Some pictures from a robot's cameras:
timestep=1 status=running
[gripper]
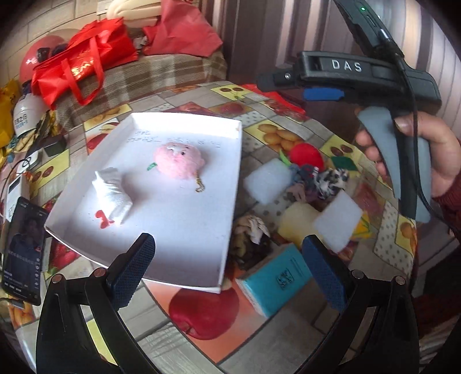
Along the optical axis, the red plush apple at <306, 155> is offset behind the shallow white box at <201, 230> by 3.6 centimeters.
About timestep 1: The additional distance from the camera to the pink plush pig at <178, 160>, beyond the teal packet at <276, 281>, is 8.8 centimeters.
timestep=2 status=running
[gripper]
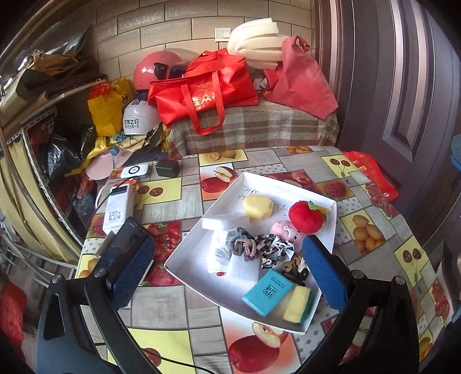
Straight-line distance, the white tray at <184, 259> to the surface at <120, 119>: 71.1 centimeters.
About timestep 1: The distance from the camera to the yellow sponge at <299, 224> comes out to 20.8 centimeters.
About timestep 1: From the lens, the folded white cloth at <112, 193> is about 20.1 centimeters away.
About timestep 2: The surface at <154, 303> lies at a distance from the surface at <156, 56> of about 83.5 centimeters.
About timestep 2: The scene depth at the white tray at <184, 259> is 31.0 centimeters.
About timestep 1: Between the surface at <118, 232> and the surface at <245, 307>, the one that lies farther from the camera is the surface at <118, 232>.
